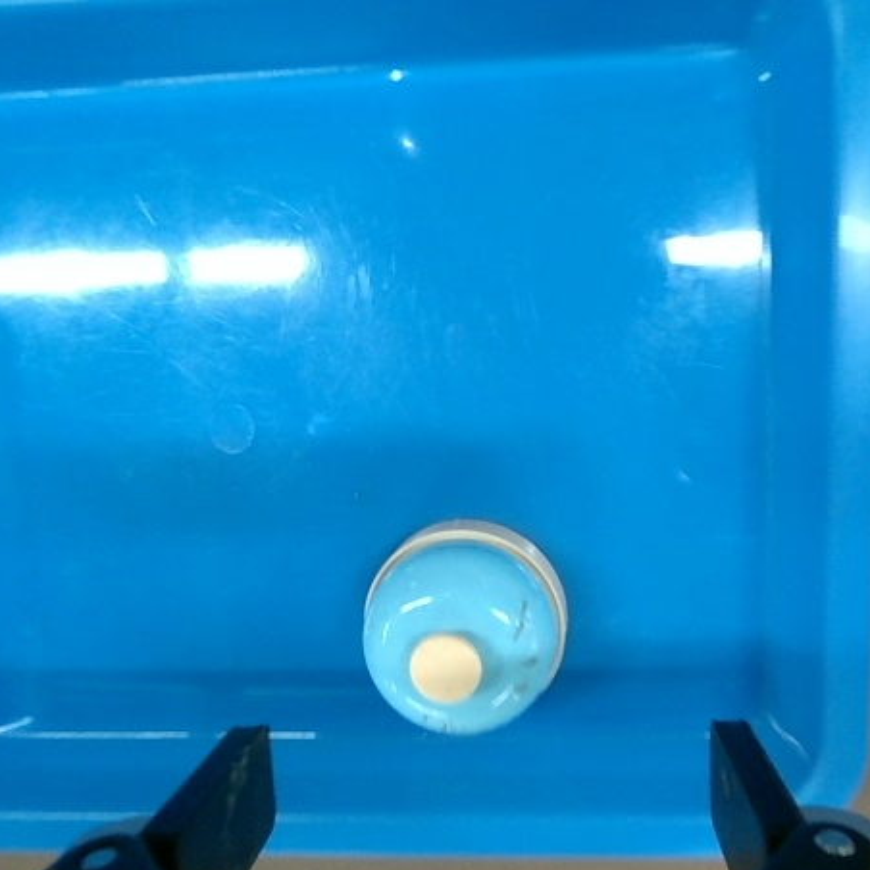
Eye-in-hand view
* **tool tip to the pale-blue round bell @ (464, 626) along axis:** 1.9 inches
